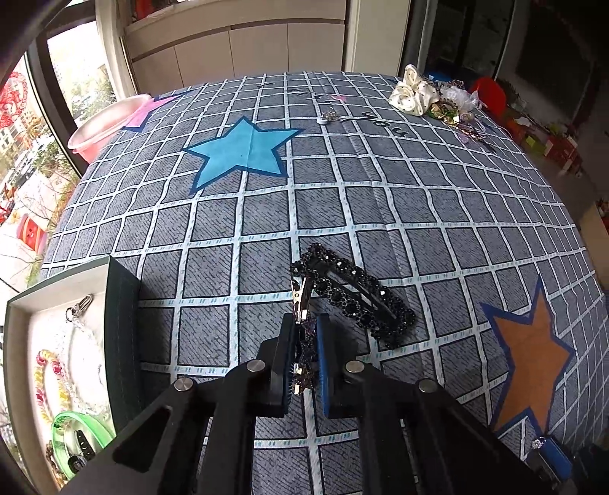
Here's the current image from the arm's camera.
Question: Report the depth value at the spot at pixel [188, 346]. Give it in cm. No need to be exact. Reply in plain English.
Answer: The range from the camera to the spot at pixel [188, 346] is 12 cm.

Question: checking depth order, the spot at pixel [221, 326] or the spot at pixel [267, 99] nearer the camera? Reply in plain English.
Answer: From the camera's viewpoint, the closer of the spot at pixel [221, 326] and the spot at pixel [267, 99] is the spot at pixel [221, 326].

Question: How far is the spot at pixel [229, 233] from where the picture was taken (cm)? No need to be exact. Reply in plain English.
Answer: The spot at pixel [229, 233] appears at a camera distance of 16 cm.

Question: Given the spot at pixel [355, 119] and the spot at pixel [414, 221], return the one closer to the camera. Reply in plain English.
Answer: The nearer to the camera, of the spot at pixel [355, 119] and the spot at pixel [414, 221], is the spot at pixel [414, 221].

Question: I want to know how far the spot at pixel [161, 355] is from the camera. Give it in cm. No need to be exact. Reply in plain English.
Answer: The range from the camera to the spot at pixel [161, 355] is 11 cm.

